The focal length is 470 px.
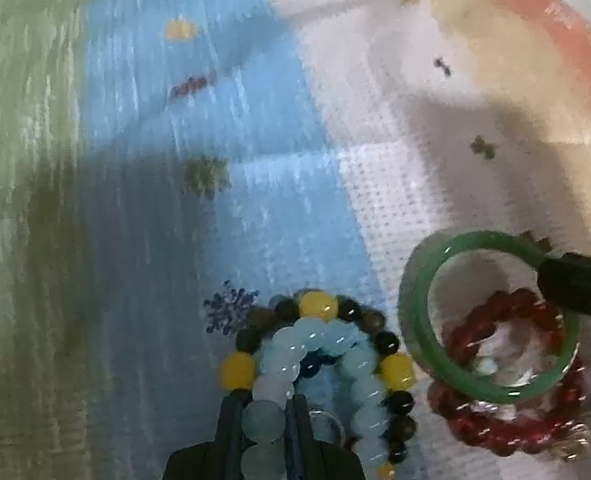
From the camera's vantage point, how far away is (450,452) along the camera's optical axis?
0.515 feet

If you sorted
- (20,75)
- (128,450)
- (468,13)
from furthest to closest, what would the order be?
(468,13)
(20,75)
(128,450)

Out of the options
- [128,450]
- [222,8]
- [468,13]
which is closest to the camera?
[128,450]

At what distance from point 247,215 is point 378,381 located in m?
0.085

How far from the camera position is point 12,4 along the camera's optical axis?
0.809 feet

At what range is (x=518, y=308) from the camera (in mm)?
183

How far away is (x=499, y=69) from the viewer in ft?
0.867

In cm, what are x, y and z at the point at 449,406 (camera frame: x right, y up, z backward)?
(6.0, -6.2, -16.3)

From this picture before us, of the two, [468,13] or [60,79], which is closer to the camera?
[60,79]

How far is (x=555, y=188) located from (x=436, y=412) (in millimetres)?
142

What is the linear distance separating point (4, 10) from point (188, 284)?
246 millimetres

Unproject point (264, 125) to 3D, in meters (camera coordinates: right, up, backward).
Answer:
(-0.014, 0.054, -0.213)

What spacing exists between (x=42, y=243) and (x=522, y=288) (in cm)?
20.8

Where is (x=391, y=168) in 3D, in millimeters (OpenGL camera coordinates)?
(44, 34, -211)

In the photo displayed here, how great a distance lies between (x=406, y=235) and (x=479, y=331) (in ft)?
0.168

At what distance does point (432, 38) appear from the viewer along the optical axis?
26.2 centimetres

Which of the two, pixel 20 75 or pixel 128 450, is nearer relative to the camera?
pixel 128 450

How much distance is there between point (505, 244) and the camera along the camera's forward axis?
19.9cm

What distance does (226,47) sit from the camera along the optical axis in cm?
23.9

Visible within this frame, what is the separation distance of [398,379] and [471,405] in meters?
0.033

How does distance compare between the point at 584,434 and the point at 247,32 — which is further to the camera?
the point at 247,32

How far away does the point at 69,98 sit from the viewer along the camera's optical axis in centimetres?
21.2

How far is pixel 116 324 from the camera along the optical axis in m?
0.164
